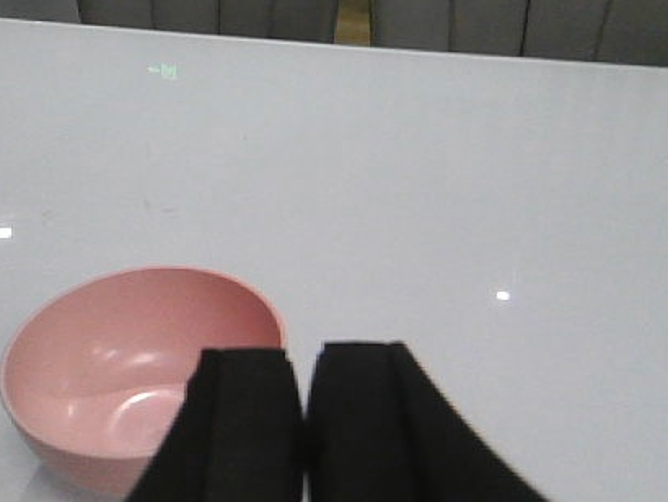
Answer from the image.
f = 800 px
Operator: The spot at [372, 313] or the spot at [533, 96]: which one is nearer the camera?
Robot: the spot at [372, 313]
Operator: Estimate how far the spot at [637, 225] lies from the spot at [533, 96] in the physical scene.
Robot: around 232 millimetres
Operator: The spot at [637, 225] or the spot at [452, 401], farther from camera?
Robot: the spot at [637, 225]
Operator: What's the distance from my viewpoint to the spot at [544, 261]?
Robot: around 550 millimetres
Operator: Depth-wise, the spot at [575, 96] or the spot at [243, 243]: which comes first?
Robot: the spot at [243, 243]
